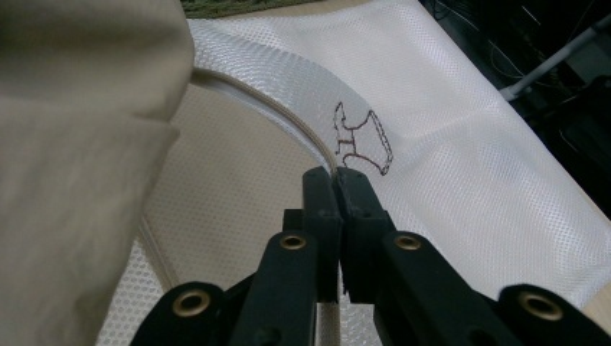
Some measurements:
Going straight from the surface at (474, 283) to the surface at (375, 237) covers 23cm.
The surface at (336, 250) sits 8cm from the camera.
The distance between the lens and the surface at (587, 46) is 124cm.
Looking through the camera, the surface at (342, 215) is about 9cm away.
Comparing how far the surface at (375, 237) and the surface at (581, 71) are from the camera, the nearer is the surface at (375, 237).
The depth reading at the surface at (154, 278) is 19cm.
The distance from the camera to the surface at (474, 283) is 26cm.
